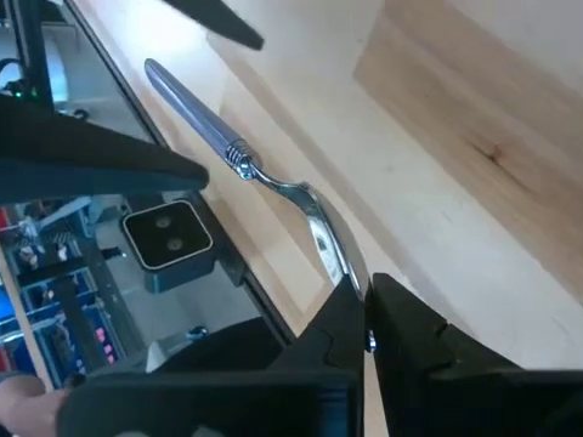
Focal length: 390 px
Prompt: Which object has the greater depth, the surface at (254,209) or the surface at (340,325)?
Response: The surface at (254,209).

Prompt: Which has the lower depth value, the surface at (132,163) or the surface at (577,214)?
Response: The surface at (577,214).

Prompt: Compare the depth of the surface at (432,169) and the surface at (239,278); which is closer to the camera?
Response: The surface at (432,169).

